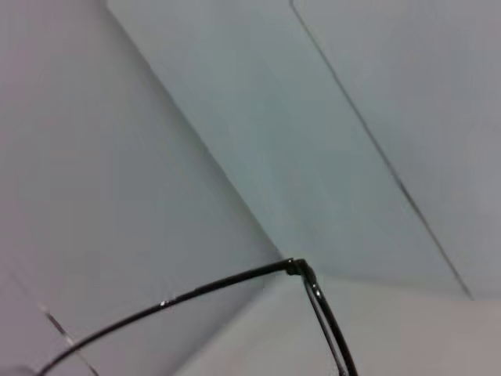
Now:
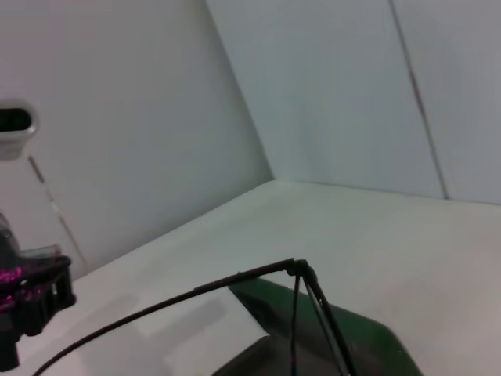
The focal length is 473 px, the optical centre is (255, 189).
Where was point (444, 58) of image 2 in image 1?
[431, 161]
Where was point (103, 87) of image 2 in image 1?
[109, 220]
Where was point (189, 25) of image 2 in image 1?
[178, 136]
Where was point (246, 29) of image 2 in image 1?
[232, 132]
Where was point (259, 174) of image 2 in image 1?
[277, 255]
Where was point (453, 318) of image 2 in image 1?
out of view
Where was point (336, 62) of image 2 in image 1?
[326, 161]
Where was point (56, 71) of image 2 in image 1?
[61, 220]
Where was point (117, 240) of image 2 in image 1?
[153, 362]
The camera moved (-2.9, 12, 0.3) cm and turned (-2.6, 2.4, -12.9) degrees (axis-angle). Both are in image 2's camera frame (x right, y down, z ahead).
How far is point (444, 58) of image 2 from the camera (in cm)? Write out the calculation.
In image 1: (431, 161)
Lens distortion: small
With the camera's turn undone = (431, 161) rotated by (2.6, -2.4, 12.9) degrees = (413, 177)
Disparity in y = 177 - 58 = 119 px
Pixels from centre = 177 - 189 = -12 px
Depth = (focal length · move down - pixels from centre · move ahead) / disparity = (473 · 12 - (-12) · 0.3) / 119 = (5676 - (-3.6)) / 119 = 5679.6 / 119 = 47.7 cm
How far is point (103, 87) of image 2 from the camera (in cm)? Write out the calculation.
In image 1: (109, 220)
Lens distortion: small
With the camera's turn undone = (109, 220) rotated by (2.6, -2.4, 12.9) degrees = (86, 163)
Disparity in y = 163 - 87 = 76 px
Pixels from centre = 163 - 189 = -26 px
Depth = (focal length · move down - pixels from centre · move ahead) / disparity = (473 · 12 - (-26) · 0.3) / 76 = (5676 - (-7.8)) / 76 = 5683.8 / 76 = 74.8 cm
